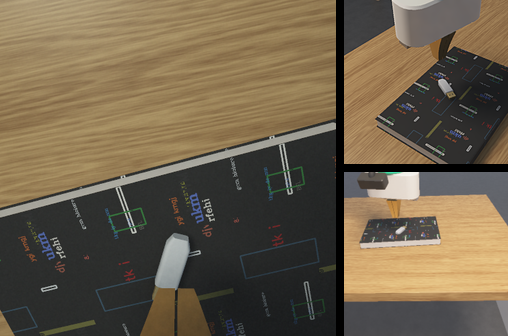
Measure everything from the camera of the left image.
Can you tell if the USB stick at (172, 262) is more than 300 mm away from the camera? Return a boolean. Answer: False
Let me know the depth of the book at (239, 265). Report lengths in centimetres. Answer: 20
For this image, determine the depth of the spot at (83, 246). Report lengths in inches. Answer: 8
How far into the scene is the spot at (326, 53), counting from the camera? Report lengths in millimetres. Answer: 181
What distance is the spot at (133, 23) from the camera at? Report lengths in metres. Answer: 0.18
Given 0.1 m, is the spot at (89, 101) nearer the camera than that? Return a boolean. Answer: False
